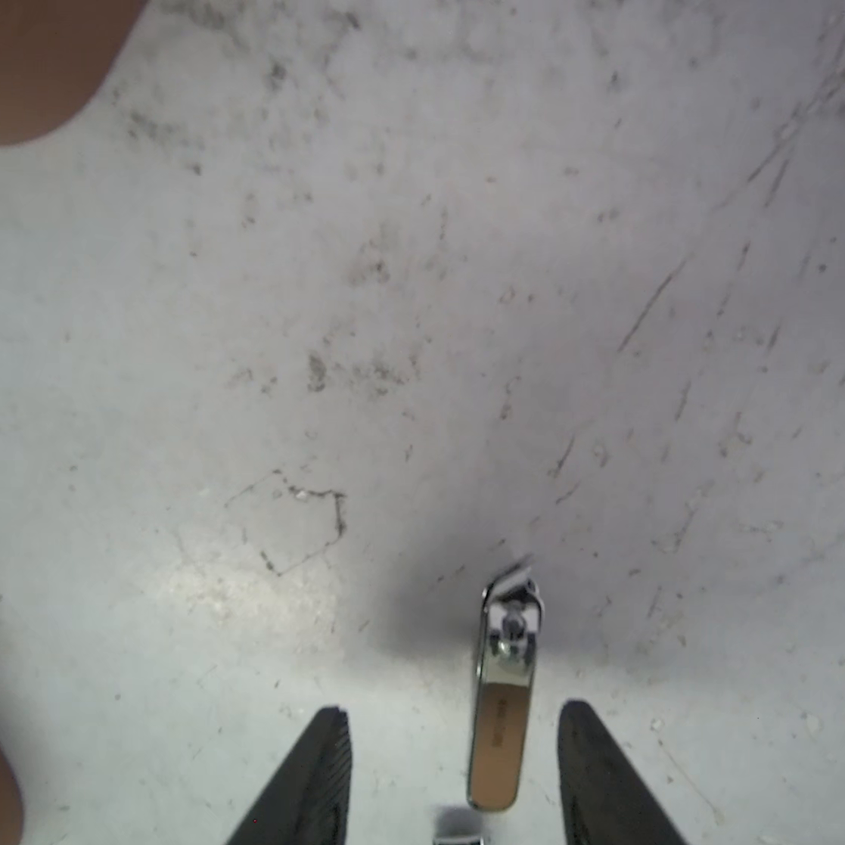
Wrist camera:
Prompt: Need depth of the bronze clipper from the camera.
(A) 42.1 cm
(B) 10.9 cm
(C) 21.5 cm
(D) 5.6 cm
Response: B

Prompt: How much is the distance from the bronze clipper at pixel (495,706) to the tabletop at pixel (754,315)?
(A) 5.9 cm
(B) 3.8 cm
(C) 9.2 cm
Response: C

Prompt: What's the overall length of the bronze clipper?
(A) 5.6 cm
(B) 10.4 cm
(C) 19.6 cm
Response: A

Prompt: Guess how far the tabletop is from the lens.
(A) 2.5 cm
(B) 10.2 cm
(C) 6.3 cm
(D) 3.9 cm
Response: B

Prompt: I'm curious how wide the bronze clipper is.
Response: 1.2 cm.

